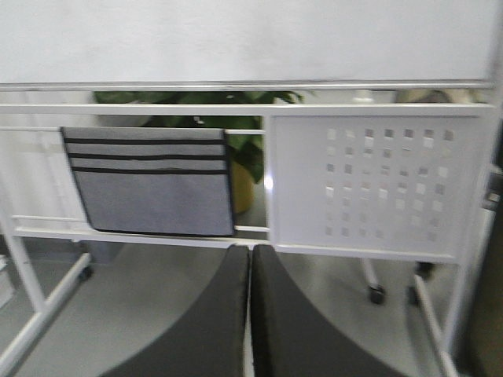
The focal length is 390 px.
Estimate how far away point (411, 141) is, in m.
0.81
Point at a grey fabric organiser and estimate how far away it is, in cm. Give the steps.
Location: (151, 181)
Opposite edges: (75, 180), (228, 182)
Apparent size = √((228 − 75)² + (182 − 180)²) = 153 px
Physical size ≈ 39.8 cm
Depth = focal length × physical size ÷ apparent size = 390 × 39.8 ÷ 153 = 101.5 cm
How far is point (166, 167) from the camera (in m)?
0.92
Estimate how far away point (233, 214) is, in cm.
96.1
